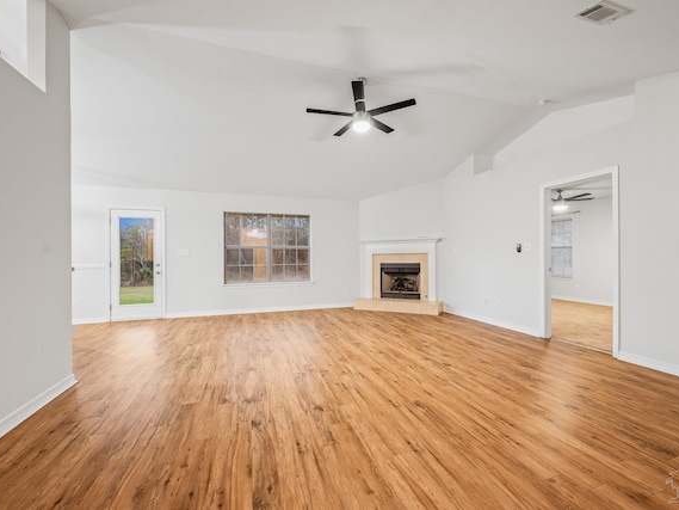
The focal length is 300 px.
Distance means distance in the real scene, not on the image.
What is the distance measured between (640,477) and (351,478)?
4.72ft

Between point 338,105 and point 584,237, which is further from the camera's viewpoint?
point 584,237

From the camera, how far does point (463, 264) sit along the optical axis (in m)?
5.36

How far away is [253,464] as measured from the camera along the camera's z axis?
1.61 metres

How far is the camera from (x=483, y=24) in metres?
2.23

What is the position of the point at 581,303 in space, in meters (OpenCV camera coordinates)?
(5.56, 1.12, 6.63)

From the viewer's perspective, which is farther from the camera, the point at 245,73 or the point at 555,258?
the point at 555,258

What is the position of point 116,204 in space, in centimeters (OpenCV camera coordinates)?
(-391, -88, 544)

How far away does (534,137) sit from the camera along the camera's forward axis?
13.7 feet

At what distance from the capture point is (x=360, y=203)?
6.81 metres

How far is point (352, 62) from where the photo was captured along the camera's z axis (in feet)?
9.42

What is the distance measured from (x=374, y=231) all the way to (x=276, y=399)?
4718 millimetres

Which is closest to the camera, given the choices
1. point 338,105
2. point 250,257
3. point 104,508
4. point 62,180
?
point 104,508

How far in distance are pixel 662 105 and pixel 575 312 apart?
13.6 feet

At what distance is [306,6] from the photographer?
2.15 meters

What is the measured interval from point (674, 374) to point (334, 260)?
17.2 feet

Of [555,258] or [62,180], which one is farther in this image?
[555,258]

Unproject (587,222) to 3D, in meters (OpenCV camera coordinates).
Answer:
(5.95, -0.77, 6.91)

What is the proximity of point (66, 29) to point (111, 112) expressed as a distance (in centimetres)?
121

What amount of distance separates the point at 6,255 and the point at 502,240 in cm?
534

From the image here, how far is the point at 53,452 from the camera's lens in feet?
5.80

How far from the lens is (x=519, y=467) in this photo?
1.52m

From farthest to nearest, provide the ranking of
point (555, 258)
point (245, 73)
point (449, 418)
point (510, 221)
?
1. point (555, 258)
2. point (510, 221)
3. point (245, 73)
4. point (449, 418)
